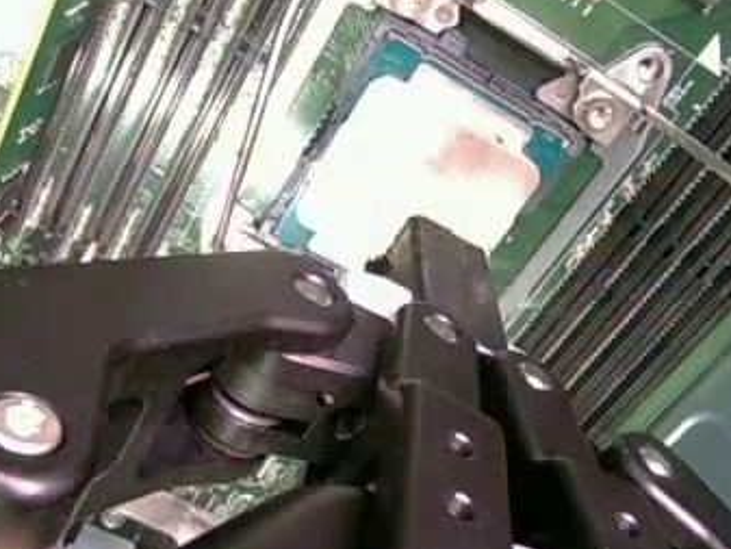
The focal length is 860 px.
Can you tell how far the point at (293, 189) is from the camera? About 19.6 centimeters.
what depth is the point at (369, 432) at About 10.6 centimeters.
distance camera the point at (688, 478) About 12.3 centimeters.
